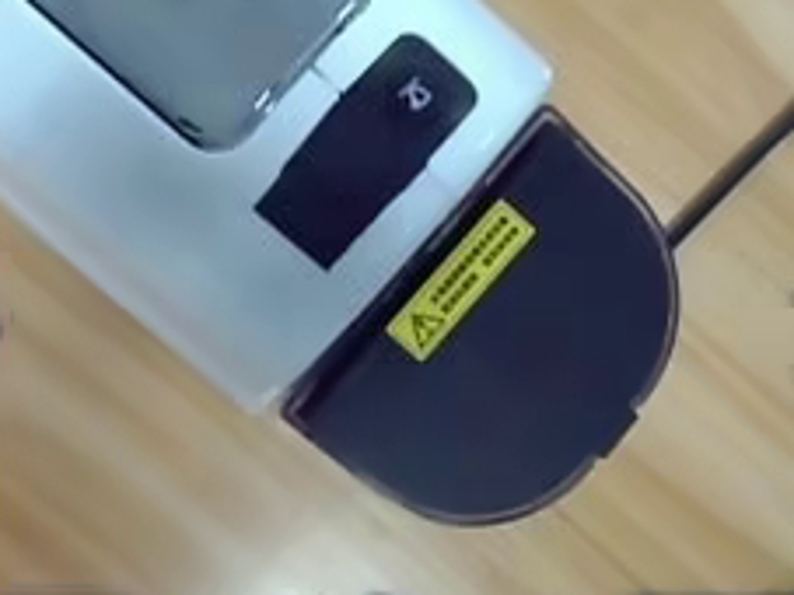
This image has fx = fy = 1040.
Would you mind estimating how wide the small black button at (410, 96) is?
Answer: 0.8 in
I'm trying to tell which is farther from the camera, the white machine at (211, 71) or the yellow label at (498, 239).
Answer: the yellow label
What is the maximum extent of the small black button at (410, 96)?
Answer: 1.8 in
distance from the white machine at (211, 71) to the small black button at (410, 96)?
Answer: 1.5 in
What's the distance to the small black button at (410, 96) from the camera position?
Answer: 8.0 in
